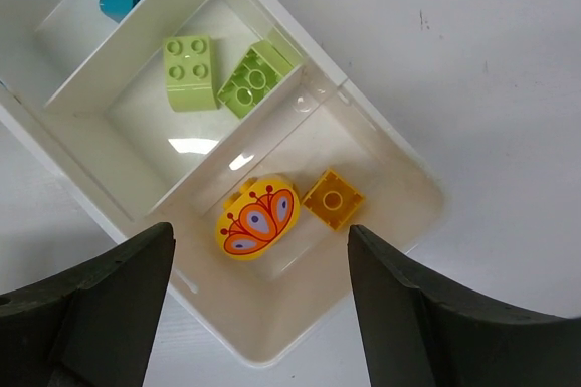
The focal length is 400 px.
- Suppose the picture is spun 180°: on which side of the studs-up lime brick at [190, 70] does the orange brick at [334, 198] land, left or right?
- Left.
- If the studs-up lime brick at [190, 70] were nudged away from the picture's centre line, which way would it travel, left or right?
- Left.
